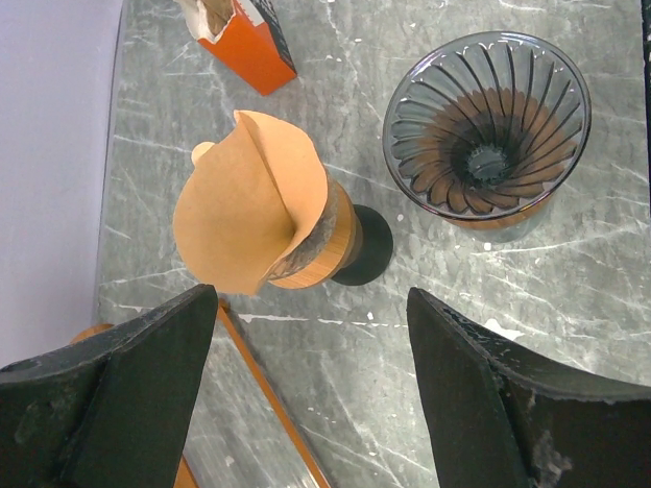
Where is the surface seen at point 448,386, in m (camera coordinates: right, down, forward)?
(0.033, 0.039, 0.111)

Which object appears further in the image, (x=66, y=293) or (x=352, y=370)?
(x=66, y=293)

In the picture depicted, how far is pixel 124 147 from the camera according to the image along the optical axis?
2.143 ft

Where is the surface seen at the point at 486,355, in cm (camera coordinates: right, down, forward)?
(3.6, 2.5, 9.1)

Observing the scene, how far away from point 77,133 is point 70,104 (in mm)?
45

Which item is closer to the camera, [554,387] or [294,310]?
[554,387]

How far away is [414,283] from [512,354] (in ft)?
1.129

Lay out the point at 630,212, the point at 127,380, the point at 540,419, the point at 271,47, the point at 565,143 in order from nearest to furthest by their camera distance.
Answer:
1. the point at 540,419
2. the point at 127,380
3. the point at 565,143
4. the point at 630,212
5. the point at 271,47

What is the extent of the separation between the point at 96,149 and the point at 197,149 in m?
0.541

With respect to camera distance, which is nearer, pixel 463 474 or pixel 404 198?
pixel 463 474

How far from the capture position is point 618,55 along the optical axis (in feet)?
1.230

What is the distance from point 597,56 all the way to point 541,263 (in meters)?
0.202

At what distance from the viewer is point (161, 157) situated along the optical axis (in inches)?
24.20

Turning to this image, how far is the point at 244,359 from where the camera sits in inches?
18.71

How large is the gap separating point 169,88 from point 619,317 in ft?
2.104

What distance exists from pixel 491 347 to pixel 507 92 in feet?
0.701

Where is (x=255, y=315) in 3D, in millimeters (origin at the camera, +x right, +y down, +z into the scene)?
(-88, 89, 511)

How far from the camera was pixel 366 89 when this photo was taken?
0.481m

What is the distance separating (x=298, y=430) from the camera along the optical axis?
46.8 cm

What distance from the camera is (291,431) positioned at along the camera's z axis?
442 mm

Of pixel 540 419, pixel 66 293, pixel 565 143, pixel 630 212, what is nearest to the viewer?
pixel 540 419

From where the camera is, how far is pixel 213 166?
0.841 ft

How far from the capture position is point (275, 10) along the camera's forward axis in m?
0.554
